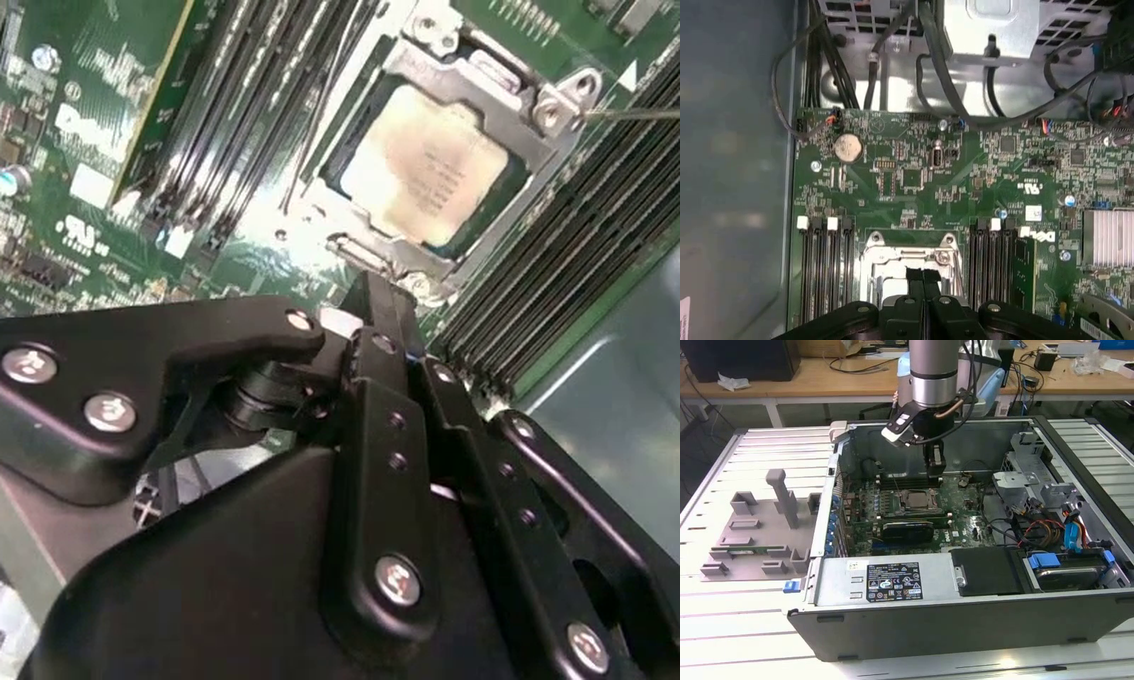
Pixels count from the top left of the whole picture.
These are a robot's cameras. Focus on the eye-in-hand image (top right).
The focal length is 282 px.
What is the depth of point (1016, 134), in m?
0.222
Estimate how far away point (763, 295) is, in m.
0.171
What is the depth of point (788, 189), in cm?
20.4
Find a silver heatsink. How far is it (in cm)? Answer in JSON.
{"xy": [1109, 237], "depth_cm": 21.1}
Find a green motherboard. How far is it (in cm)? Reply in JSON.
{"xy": [914, 178], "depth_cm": 21.6}
